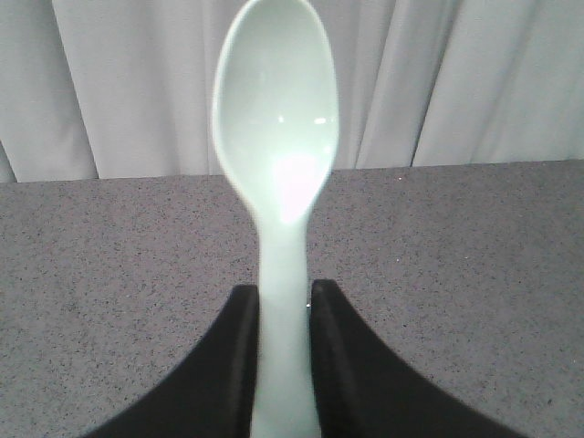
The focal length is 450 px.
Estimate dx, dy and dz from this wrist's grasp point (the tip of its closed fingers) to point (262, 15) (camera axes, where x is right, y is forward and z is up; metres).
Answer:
(-0.006, 0.000, 0.080)

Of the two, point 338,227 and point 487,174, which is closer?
point 338,227

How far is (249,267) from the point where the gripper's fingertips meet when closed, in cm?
44.3

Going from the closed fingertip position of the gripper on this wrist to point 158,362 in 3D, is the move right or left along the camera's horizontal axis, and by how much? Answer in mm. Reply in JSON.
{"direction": "left", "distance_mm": 126}

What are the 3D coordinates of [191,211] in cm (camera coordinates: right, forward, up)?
(-12.8, 63.1, -1.4)

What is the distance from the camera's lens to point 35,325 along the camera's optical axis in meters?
0.488

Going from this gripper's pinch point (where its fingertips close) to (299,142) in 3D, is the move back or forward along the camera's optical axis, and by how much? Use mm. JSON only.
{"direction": "forward", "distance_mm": 28}

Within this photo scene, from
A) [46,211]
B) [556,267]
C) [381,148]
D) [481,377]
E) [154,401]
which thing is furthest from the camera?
[381,148]

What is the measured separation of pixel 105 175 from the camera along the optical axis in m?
0.677

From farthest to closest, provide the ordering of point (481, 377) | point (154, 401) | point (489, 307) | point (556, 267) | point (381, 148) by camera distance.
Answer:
point (381, 148) → point (556, 267) → point (489, 307) → point (481, 377) → point (154, 401)

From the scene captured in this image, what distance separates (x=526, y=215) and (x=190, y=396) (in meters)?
0.689

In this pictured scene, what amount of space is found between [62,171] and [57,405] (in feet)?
1.152

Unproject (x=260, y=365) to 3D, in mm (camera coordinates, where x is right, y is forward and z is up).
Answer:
(-6, 116, -42)

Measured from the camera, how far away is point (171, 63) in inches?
23.43

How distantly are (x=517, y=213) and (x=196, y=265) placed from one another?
0.461m

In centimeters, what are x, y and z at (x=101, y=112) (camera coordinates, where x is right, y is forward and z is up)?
(-24.4, 61.1, 12.0)

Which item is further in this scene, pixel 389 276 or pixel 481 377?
pixel 389 276

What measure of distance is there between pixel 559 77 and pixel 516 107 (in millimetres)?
70

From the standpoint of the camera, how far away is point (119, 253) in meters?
0.568

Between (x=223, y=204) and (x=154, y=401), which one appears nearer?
(x=154, y=401)

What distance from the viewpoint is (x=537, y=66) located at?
66.8 cm

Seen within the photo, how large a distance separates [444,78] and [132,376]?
54.7 centimetres

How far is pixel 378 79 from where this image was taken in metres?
0.622

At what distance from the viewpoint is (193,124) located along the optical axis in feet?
2.133

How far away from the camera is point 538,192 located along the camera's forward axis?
69.5 centimetres

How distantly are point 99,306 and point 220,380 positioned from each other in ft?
1.593

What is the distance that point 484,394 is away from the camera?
0.447 m
